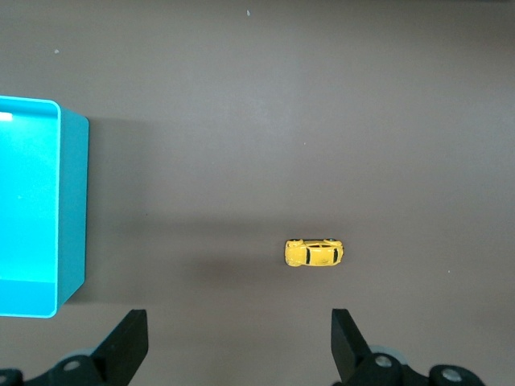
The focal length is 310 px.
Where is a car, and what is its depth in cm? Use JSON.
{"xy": [314, 252], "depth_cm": 54.2}
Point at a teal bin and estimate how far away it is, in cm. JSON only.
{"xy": [43, 137], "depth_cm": 53.0}
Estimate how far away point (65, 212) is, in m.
0.467
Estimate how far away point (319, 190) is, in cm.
56.6
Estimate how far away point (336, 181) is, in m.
0.565
